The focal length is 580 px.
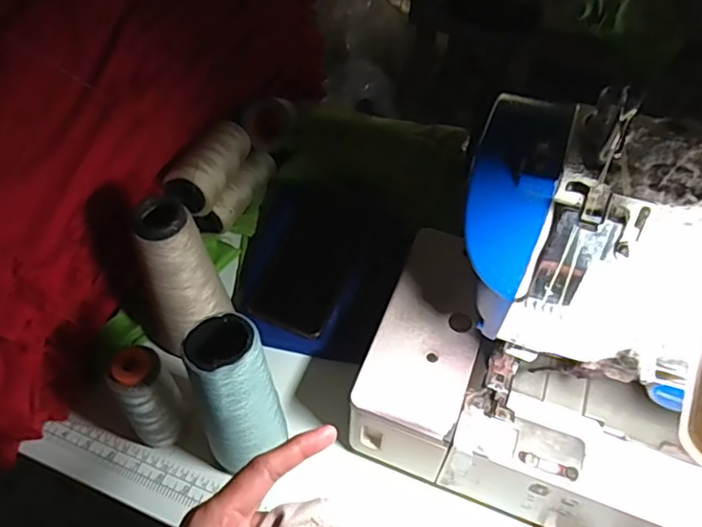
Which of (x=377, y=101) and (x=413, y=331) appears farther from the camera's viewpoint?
(x=377, y=101)

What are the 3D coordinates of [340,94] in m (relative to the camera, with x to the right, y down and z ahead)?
(-0.035, -0.560, 1.923)

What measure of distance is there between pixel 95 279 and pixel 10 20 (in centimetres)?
22.4

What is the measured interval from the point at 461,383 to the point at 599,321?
0.404ft

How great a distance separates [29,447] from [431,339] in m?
0.363

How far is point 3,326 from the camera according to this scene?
0.416 meters

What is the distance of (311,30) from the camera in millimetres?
773

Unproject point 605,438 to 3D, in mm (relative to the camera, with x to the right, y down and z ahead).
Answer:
(174, 120, 412)

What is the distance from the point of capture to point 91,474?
48.7 cm

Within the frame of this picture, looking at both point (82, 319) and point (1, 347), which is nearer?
point (1, 347)

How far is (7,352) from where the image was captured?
449mm

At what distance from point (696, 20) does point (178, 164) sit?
1.322 metres

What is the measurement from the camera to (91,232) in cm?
49.9

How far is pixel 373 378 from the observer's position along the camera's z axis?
1.431 feet

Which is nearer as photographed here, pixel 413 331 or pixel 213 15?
pixel 413 331

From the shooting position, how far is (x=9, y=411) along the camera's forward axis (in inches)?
18.30

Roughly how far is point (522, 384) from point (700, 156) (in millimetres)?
217

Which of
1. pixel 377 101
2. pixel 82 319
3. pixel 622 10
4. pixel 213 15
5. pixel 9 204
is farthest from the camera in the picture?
pixel 377 101

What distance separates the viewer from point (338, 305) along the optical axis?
1.839 ft

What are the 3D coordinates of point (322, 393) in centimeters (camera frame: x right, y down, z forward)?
(-2.7, 12.1, 54.0)

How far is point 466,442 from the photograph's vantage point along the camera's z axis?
16.06 inches

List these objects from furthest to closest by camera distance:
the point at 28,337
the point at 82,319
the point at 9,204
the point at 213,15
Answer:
the point at 213,15, the point at 82,319, the point at 28,337, the point at 9,204
